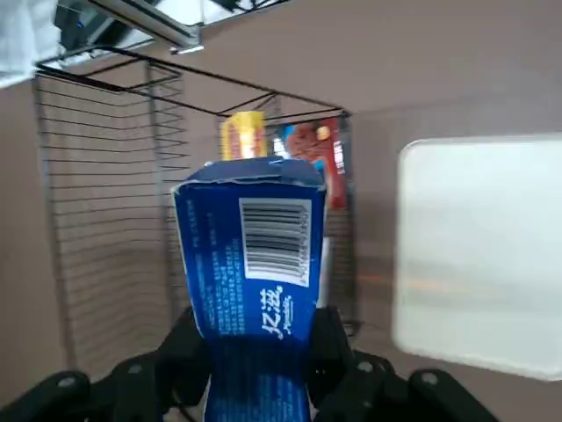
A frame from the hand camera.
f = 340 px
Depth-wise, the surface at (126, 61) exceeds the surface at (467, 213) by 18.9 cm.
The distance between the lens and the surface at (486, 64) is 53.1 cm.
The distance between the lens and the surface at (218, 56) is 71.8 cm.
The camera is separated from the surface at (421, 338) by 60.5 cm.
The range from the camera to the surface at (344, 174) is 62.5 cm.
The camera is separated from the surface at (296, 54) by 65.1 cm.
